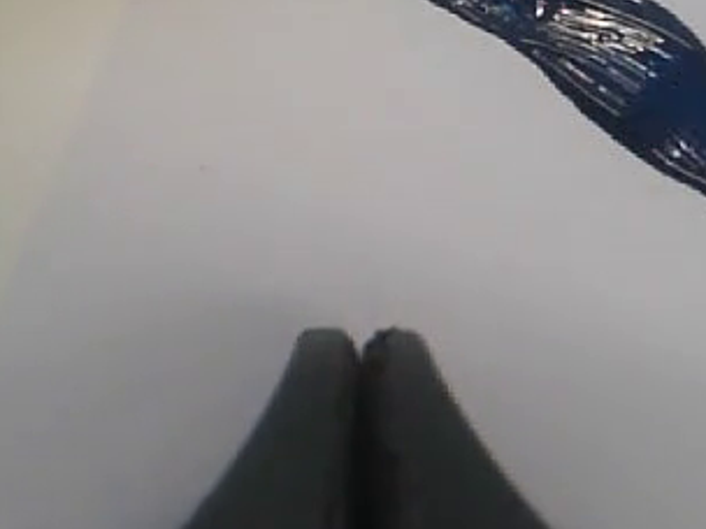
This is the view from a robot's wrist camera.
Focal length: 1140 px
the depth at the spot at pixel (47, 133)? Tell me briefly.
The spot at pixel (47, 133) sits 15 centimeters from the camera.
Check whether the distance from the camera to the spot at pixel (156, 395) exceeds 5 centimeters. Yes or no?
Yes.
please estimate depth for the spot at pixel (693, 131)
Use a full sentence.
Judging by eye, the spot at pixel (693, 131) is 16 centimeters from the camera.
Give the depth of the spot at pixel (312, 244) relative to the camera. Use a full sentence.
From the lens, the spot at pixel (312, 244) is about 14 centimeters away.
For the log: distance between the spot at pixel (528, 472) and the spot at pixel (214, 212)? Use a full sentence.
The Euclidean distance from the spot at pixel (528, 472) to the spot at pixel (214, 212) measures 5 centimeters.
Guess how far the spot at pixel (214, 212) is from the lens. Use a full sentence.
The image puts the spot at pixel (214, 212) at a depth of 14 centimeters.
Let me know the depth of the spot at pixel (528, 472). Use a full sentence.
In camera coordinates, the spot at pixel (528, 472) has a depth of 13 centimeters.
